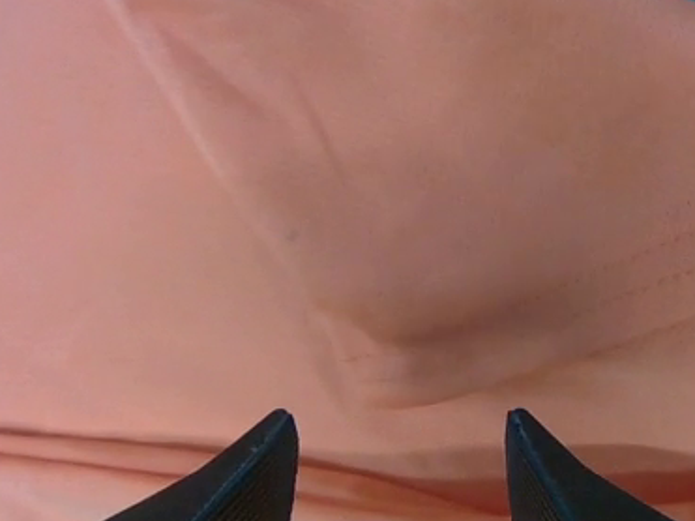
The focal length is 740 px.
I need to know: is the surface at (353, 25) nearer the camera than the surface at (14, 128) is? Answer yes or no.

Yes

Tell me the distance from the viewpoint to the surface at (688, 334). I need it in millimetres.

About 156 mm

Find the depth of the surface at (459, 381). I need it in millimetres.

About 183 mm

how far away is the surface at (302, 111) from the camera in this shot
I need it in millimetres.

About 172 mm

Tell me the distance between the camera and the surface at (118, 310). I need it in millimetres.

About 215 mm

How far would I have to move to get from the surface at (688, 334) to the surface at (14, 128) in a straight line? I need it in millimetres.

About 176 mm

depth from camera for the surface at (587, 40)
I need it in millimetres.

About 144 mm

